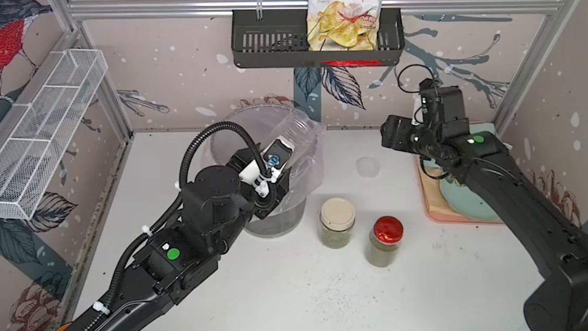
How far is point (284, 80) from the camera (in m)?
1.16
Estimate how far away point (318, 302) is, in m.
0.89
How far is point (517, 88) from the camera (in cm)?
114.5
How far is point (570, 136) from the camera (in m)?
0.96
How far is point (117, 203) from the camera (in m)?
1.08
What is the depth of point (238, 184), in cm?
48.7
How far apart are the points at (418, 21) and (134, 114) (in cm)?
89.0
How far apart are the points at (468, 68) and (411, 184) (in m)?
0.38
